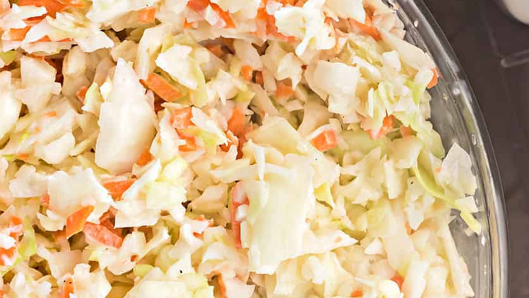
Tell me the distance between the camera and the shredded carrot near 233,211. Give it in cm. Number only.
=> 43.5
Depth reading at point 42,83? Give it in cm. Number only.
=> 43.5
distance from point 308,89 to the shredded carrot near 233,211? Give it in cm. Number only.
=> 4.5
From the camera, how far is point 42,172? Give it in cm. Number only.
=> 43.5
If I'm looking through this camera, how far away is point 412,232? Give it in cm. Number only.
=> 44.7
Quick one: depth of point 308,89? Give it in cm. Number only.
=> 45.2
